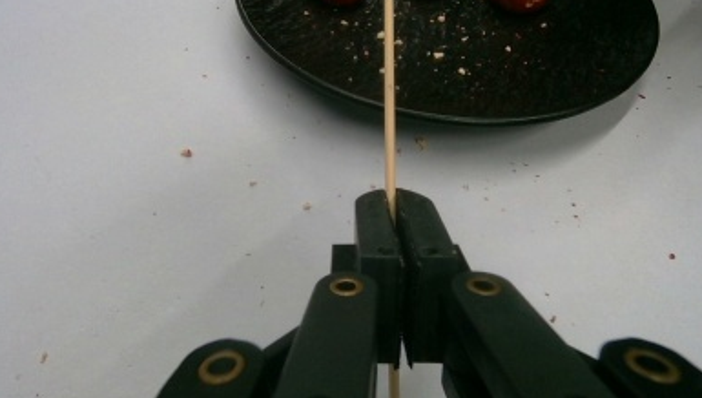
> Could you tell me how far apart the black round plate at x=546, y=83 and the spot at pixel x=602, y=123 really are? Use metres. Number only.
0.036
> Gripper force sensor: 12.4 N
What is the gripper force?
12.4 N
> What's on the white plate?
The plate is actually black, and it has pale crumbs and some red items on it.
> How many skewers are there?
There is one skewer.
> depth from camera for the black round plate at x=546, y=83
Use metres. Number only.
0.170
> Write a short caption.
Robot gripper holding a thin wooden stick
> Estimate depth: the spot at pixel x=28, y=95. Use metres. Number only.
0.177
